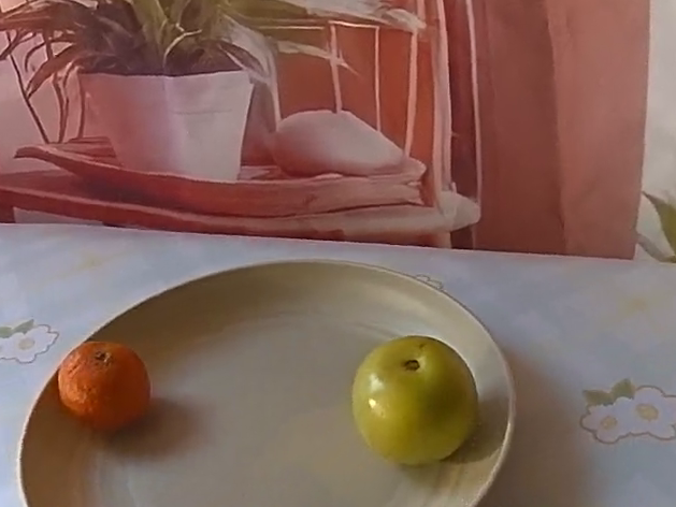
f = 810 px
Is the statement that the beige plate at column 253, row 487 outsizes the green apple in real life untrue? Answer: no
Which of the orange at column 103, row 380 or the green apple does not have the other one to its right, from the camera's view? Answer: the green apple
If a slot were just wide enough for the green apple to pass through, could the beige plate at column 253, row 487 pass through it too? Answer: no
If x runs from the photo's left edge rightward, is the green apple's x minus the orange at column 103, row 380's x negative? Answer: no
